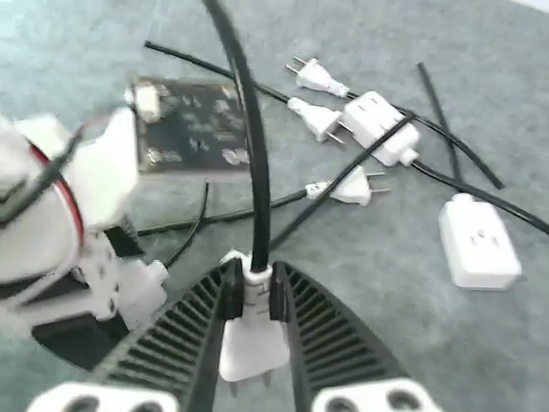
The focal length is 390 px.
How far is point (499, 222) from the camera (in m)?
0.223
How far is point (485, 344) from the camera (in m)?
0.209
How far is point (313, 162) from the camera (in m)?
0.269
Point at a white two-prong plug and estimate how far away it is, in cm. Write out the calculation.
Location: (313, 77)
Edges: (314, 89), (320, 65)
Apparent span = sqrt((320 - 314)^2 + (89 - 65)^2) = 25 px
Real span: about 1.9 cm
Distance = focal length * real span / apparent span = 390 * 1.9 / 25 = 29.6 cm
